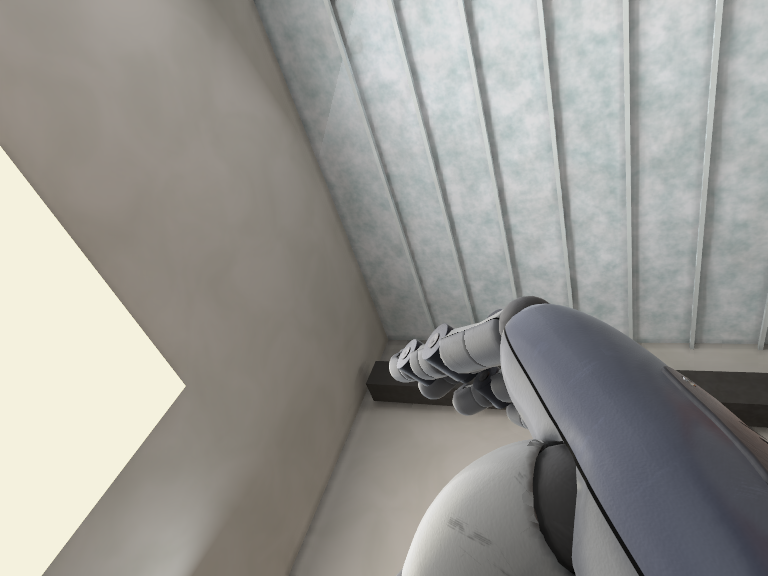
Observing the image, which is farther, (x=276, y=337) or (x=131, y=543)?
(x=276, y=337)

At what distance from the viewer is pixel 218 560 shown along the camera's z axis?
213.2 cm

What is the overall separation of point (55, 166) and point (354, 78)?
1478mm

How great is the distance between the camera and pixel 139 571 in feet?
5.852

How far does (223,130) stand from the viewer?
224.8cm

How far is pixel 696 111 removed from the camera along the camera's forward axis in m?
2.186

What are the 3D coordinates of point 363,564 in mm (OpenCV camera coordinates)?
(-103, 1384, 2503)

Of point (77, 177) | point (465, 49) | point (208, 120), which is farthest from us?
point (465, 49)

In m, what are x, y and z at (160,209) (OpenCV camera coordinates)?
(-0.858, -0.301, 1.920)

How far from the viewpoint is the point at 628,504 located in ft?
0.246

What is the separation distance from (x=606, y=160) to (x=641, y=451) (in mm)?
2660

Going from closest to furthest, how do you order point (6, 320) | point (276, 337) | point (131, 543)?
point (6, 320) → point (131, 543) → point (276, 337)

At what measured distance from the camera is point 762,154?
221.3cm

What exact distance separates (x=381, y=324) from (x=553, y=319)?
3.580 m

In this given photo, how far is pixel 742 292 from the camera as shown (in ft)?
8.728

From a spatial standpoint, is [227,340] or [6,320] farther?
[227,340]

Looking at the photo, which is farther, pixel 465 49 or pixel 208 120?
pixel 465 49

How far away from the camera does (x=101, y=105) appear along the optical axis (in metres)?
1.711

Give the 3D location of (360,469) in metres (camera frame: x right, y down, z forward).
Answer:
(-0.139, 1.071, 2.951)

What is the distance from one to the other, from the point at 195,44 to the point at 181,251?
889 mm

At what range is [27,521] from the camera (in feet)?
4.649

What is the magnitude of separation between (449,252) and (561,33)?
133.1cm

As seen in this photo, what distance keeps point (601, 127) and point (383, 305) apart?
1821mm
